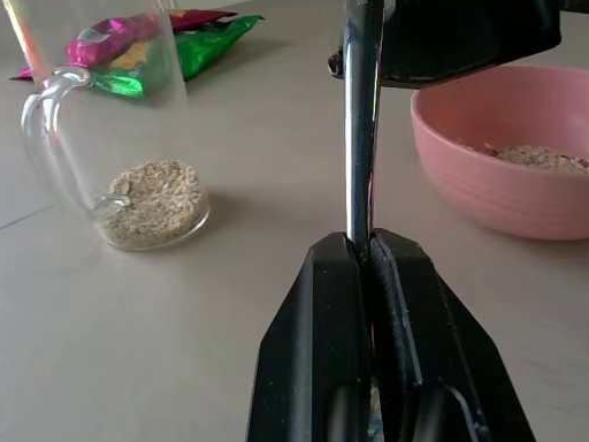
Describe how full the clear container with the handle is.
It is only partly full, with a shallow layer of flaky, grain-like material at the bottom.
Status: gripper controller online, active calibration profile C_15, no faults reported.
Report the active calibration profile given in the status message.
The active calibration profile is C_15.
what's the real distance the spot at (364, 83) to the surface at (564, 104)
9.1 inches.
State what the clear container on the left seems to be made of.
It seems to be made of clear glass or a similar transparent material.
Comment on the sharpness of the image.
The image looks somewhat soft, with fine detail not very crisp.
